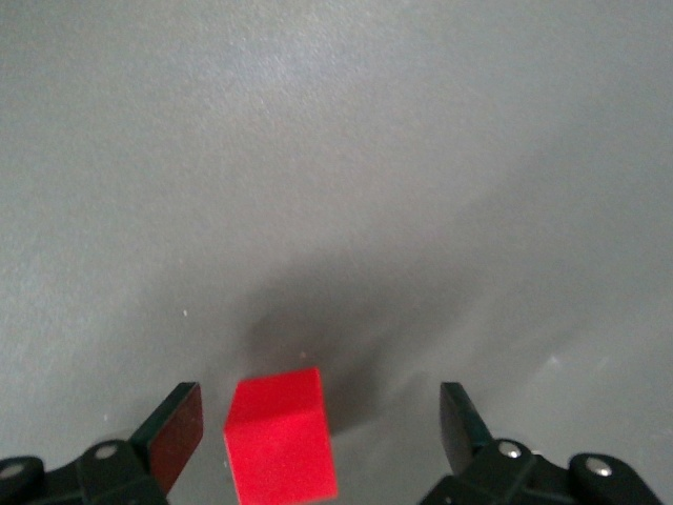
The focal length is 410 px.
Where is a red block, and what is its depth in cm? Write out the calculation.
Position in the image: (277, 433)
Opposite edges: (227, 448), (327, 432)
Size in pixels = √((327 − 227)² + (448 − 432)²) = 101 px
Physical size ≈ 3.2 cm
Depth = focal length × physical size / size in pixels = 410 × 3.2 / 101 = 13.0 cm
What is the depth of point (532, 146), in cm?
16.4
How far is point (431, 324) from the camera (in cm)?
17.0
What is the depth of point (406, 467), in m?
0.178
